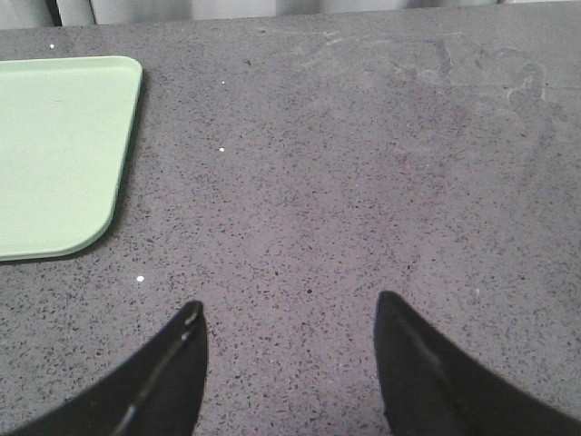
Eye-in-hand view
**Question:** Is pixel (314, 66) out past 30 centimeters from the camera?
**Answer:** yes

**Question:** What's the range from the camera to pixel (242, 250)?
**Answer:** 33.0 centimeters

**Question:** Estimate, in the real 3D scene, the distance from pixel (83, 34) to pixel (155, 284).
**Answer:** 39.5 centimeters

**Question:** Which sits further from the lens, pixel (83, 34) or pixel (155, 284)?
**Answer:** pixel (83, 34)

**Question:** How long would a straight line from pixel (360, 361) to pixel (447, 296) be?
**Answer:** 7.8 centimeters

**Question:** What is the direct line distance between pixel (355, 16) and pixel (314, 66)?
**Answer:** 13.5 centimeters

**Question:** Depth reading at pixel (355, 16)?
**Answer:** 58.8 centimeters

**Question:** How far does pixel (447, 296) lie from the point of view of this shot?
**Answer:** 30.3 centimeters

